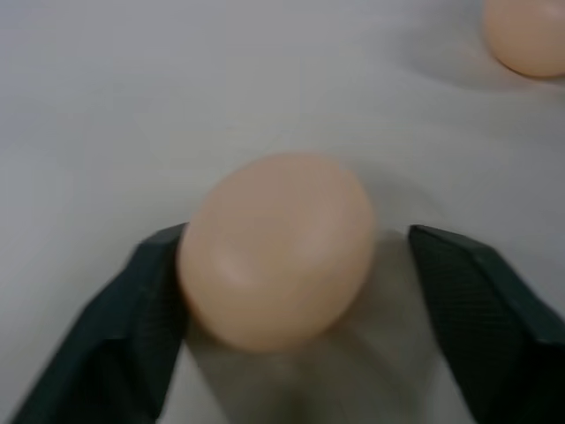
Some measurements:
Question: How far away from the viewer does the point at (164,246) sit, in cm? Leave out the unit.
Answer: 7.6

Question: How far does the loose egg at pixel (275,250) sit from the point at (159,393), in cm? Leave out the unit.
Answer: 3.6

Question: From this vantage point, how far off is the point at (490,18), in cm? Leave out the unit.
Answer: 13.8

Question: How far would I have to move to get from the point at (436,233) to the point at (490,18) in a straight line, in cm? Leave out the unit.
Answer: 10.8

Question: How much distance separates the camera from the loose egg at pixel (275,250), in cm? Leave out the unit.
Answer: 7.0

